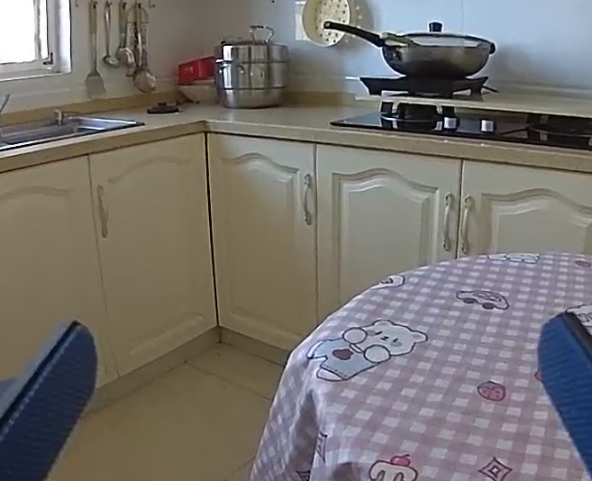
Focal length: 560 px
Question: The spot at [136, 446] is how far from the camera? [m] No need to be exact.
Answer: 1.40m

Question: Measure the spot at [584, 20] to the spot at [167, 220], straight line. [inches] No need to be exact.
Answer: 55in

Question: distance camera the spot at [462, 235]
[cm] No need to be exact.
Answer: 128cm

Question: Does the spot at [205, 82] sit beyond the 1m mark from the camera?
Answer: Yes

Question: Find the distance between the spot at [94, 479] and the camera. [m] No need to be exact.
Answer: 1.26m

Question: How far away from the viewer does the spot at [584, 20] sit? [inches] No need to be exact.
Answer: 56in

